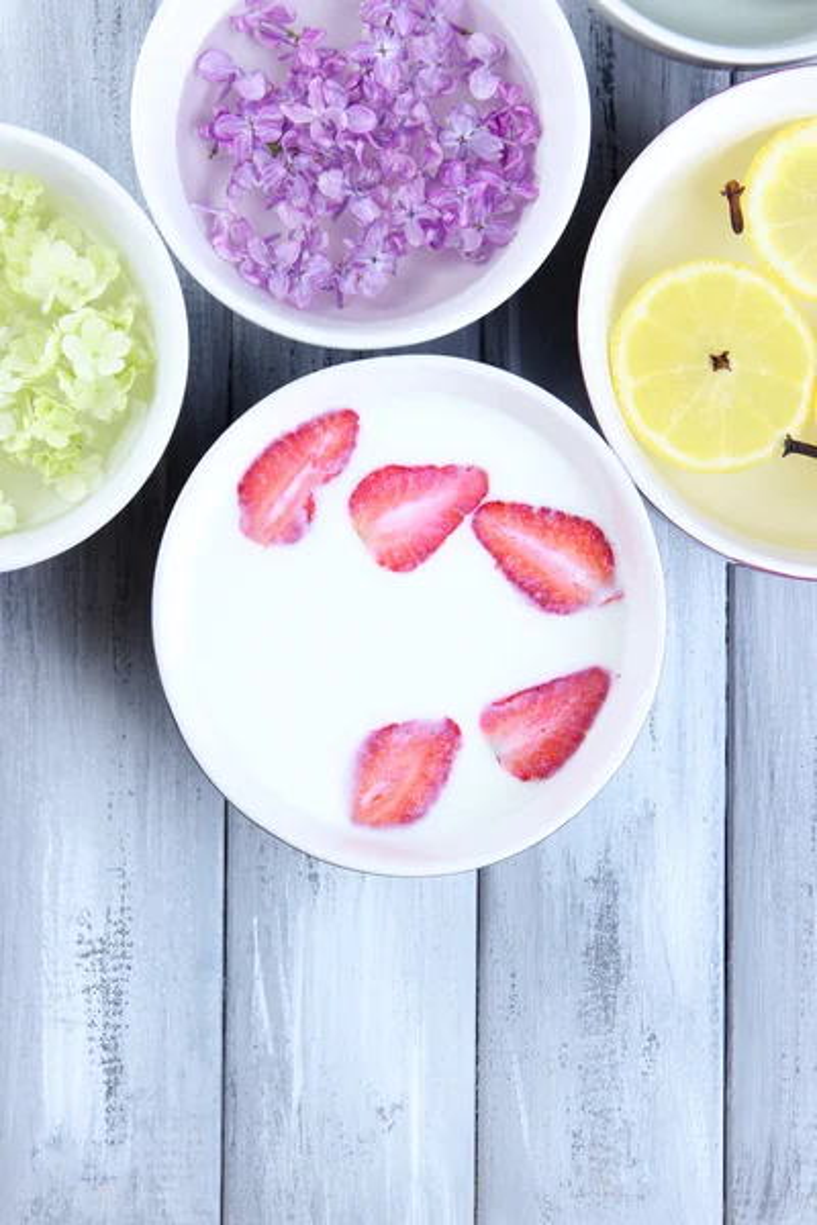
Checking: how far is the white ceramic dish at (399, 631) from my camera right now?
0.555 m
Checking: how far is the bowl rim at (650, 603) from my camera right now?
0.547 m
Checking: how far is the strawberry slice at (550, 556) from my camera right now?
0.555 m
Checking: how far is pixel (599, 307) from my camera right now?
0.549 m
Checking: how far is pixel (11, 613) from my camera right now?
0.583 m
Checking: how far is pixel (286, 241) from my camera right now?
0.538 m
